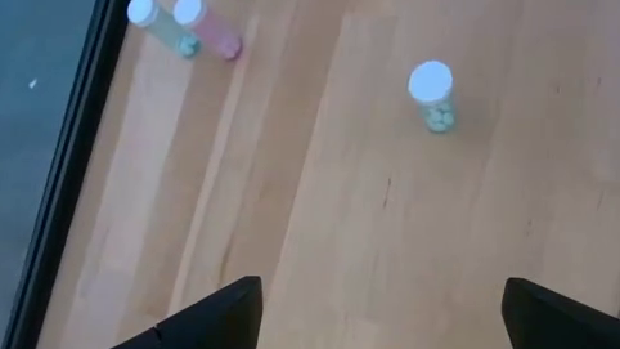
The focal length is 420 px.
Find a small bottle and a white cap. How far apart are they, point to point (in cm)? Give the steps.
Small bottle: pixel (149, 16), depth ≈ 34.1 cm
White cap: pixel (432, 79), depth ≈ 25.5 cm
Offset across the image ≈ 23.1 cm
Depth offset = 34.1 − 25.5 = 8.6 cm
Straight-line distance = √(offset across the image² + depth offset²) = √(23.1² + 8.6²) = 24.6 cm
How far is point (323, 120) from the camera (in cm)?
34.4
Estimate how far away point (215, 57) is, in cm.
38.9
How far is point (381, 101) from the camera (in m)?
0.329
